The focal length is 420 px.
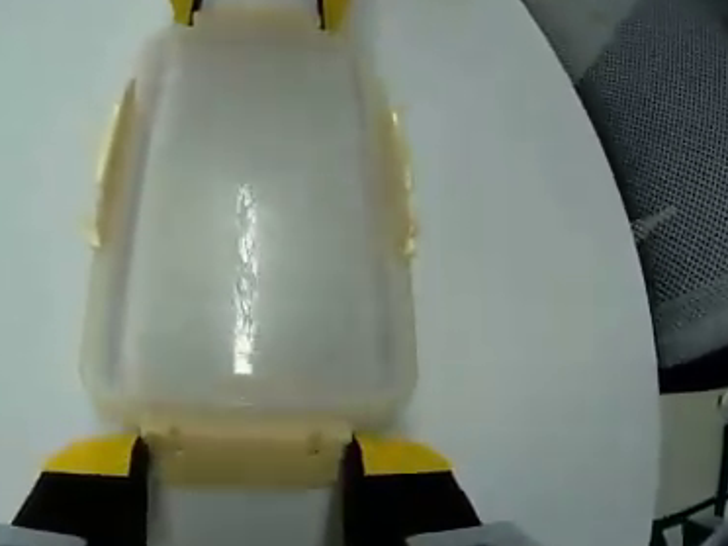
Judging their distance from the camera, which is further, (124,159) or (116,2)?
(116,2)

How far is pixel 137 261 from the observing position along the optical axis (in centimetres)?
13.0

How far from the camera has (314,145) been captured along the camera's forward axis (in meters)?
0.162

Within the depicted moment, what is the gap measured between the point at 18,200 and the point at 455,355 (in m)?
0.186

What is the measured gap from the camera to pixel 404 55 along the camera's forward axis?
0.644 feet

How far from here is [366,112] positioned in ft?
0.572

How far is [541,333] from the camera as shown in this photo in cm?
16.1

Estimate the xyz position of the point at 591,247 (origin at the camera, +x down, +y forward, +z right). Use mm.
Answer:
(-10, 183, 115)

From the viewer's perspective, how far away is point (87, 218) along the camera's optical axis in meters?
0.131

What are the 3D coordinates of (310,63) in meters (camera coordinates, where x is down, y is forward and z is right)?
(-0.099, 0.178, -0.022)

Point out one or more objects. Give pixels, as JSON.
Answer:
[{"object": "grey mesh office chair", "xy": [707, 141]}, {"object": "clear plastic food container", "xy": [247, 222]}]

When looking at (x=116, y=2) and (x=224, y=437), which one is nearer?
(x=224, y=437)

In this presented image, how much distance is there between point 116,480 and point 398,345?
100 millimetres

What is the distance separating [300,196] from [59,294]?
3.88 inches

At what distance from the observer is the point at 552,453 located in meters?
0.146

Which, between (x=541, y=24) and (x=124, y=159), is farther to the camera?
(x=541, y=24)

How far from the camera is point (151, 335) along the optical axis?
0.406 ft

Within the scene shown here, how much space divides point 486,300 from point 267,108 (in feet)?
0.394
